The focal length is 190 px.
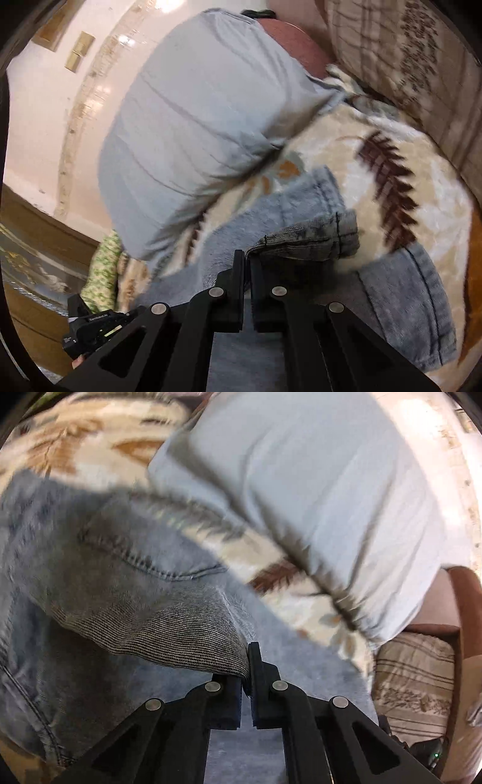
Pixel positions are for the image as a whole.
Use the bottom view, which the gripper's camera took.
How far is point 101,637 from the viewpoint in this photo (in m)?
0.07

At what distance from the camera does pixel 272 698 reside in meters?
0.06

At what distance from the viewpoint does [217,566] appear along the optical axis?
0.16m

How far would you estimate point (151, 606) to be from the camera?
97 millimetres

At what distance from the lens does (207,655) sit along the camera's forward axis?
8.4 cm

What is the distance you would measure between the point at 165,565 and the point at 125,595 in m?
0.04

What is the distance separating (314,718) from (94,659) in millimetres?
112

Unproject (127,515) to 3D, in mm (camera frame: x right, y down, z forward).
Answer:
(-87, -56, 122)

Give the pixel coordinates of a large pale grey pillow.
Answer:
(320, 494)

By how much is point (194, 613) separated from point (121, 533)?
0.262 ft

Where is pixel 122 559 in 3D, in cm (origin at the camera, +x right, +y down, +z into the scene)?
(-7.6, -1.9, 10.7)

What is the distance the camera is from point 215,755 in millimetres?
83

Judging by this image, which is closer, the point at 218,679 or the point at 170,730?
the point at 170,730

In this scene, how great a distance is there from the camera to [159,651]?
80 millimetres

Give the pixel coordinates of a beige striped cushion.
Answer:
[414,683]

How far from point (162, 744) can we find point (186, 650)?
4.6cm

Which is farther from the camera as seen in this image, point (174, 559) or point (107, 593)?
point (174, 559)

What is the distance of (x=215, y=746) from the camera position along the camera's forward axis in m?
0.09

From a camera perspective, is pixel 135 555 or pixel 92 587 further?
pixel 135 555
